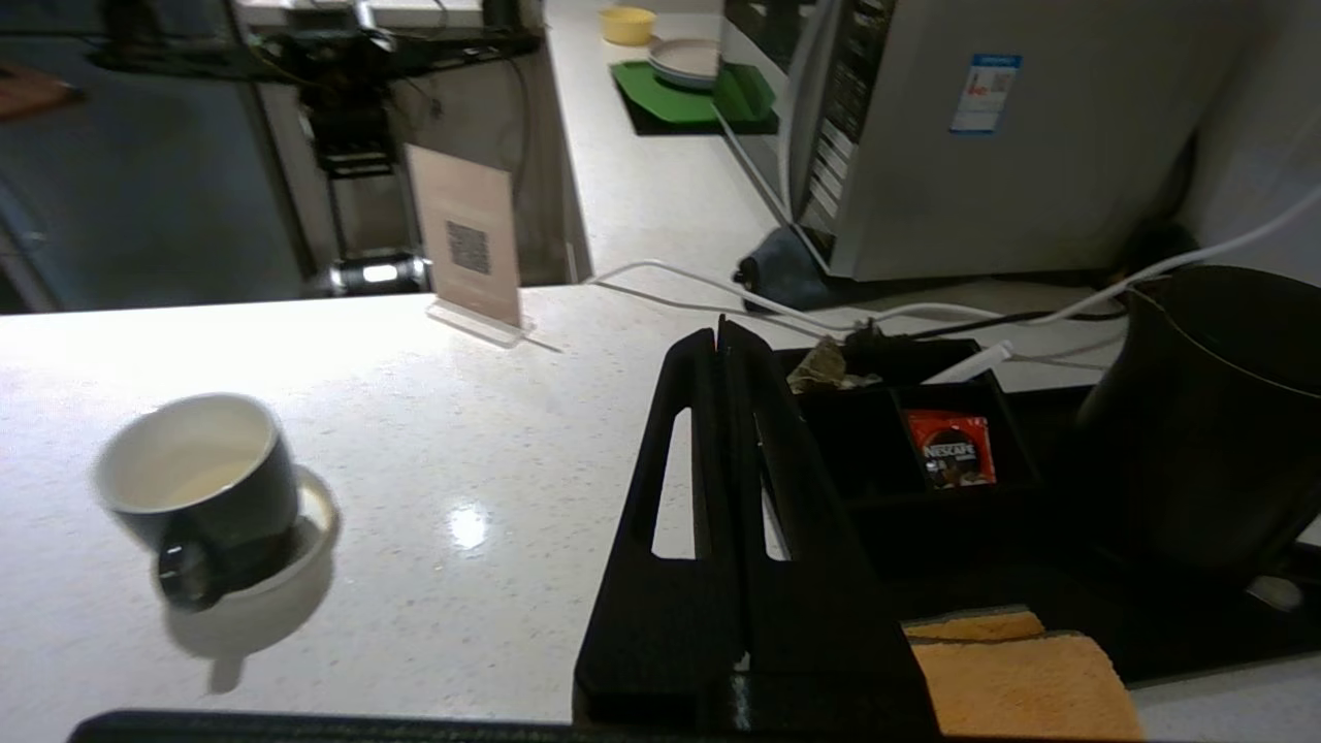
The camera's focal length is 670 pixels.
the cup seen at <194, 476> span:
11.7 cm
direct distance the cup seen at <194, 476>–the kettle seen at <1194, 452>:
56.4 cm
